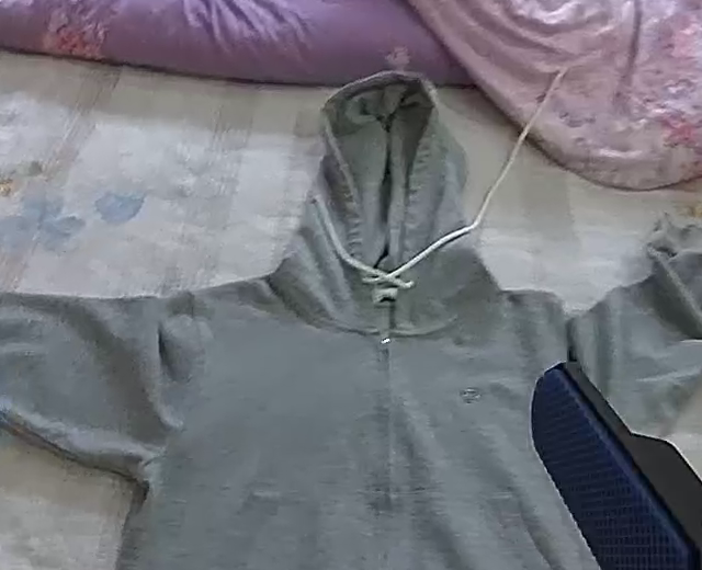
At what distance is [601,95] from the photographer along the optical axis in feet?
2.967

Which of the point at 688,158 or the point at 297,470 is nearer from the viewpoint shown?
the point at 297,470

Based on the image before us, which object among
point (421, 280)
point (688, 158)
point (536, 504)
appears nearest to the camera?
point (536, 504)

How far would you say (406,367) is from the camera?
2.247 ft

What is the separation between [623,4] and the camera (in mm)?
931

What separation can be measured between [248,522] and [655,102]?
76.1 cm

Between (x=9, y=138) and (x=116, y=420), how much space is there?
462 mm

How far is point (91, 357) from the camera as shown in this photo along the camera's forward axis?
0.634m

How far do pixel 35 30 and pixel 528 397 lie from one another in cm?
87.5

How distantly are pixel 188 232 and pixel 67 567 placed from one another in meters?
0.405

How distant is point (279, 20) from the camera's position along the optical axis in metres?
0.930

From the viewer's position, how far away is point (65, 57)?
0.944m

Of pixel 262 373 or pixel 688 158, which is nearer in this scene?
pixel 262 373

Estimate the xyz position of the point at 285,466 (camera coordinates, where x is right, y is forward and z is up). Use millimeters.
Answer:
(-56, 602, -167)

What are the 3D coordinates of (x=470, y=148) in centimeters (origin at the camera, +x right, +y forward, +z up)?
(16.5, 90.1, 18.2)

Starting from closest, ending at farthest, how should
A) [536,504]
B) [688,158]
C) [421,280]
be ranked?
1. [536,504]
2. [421,280]
3. [688,158]

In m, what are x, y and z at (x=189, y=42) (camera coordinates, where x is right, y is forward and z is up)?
(-0.232, 0.915, 0.351)

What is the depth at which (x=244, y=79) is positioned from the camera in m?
0.948

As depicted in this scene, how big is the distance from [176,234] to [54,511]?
1.154 feet

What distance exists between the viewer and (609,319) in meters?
0.715

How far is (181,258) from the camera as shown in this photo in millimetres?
744

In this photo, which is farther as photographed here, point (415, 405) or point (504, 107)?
point (504, 107)

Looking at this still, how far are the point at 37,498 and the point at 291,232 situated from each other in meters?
0.410
